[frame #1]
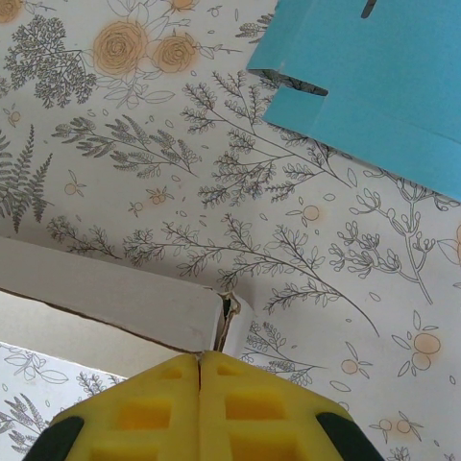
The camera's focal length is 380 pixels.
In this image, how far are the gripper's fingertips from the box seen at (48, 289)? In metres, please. About 0.064 metres from the box seen at (48, 289).
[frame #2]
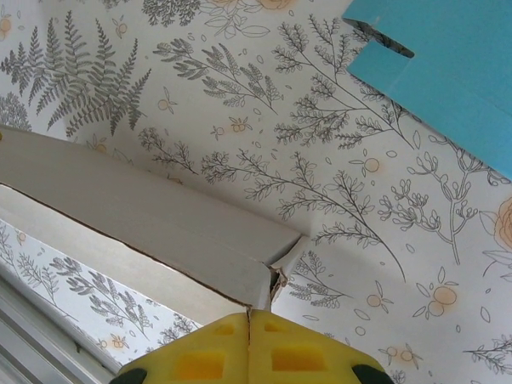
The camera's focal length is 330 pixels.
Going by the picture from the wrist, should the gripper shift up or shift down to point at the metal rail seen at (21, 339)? Camera frame says down.
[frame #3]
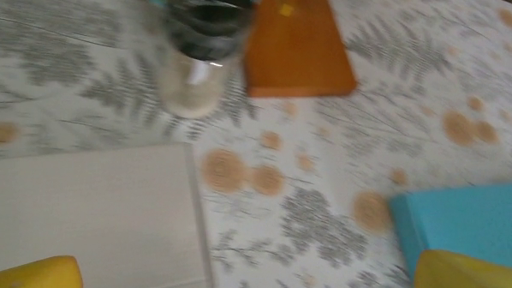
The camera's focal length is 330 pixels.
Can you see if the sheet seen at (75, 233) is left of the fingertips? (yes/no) Yes
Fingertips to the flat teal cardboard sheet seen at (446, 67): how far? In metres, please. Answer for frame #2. My estimate: 0.185 metres.
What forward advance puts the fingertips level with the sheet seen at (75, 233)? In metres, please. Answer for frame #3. Estimated 0.099 metres.
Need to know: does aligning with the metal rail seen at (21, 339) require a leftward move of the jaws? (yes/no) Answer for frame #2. Yes
